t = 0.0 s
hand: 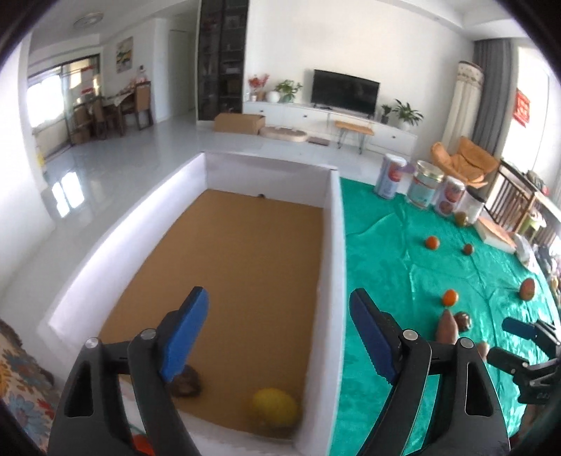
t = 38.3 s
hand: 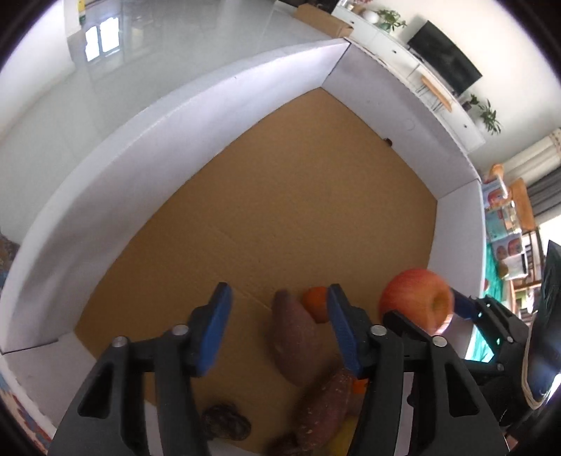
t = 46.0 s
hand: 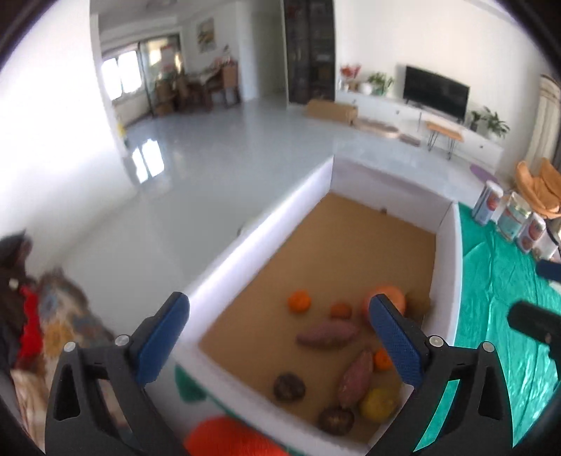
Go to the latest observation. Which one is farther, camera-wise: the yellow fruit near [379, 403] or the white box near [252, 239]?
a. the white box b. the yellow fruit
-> a
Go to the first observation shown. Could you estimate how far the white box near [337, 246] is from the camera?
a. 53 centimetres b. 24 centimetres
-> b
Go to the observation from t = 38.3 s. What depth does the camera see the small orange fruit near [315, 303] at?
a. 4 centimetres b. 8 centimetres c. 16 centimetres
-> c
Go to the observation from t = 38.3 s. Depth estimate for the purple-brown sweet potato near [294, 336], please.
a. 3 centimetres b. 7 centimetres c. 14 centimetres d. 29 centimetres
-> c
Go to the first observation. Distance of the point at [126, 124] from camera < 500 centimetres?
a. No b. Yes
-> b
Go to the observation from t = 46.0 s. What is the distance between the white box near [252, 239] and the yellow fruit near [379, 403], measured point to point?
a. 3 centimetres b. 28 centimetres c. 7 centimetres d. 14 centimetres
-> b
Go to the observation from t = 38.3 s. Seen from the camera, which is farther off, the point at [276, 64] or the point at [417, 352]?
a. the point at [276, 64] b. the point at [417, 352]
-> a
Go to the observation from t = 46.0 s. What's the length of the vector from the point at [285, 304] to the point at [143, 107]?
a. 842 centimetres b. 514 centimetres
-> b
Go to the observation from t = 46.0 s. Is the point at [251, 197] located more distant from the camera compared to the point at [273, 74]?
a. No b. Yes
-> a
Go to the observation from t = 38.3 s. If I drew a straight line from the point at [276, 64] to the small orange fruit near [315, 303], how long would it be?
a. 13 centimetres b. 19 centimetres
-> b
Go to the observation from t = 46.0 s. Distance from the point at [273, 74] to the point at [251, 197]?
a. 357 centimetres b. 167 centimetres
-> a
